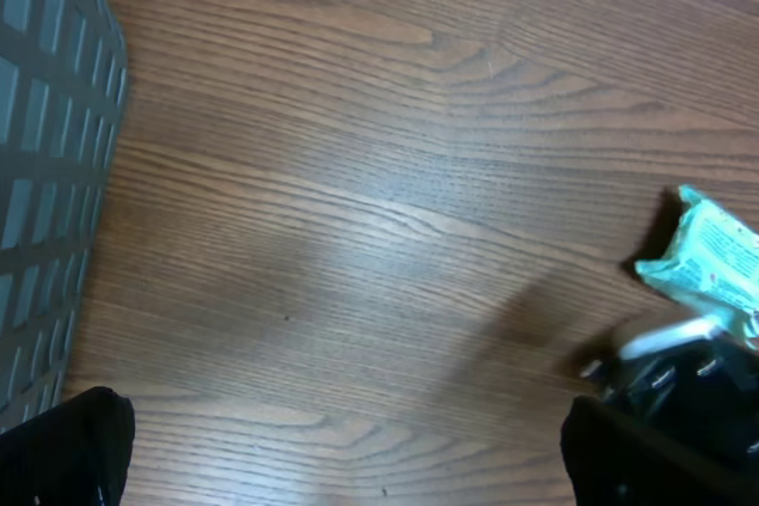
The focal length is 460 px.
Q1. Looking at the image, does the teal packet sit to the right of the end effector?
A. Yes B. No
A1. A

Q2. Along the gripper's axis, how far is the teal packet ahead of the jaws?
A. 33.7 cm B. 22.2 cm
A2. B

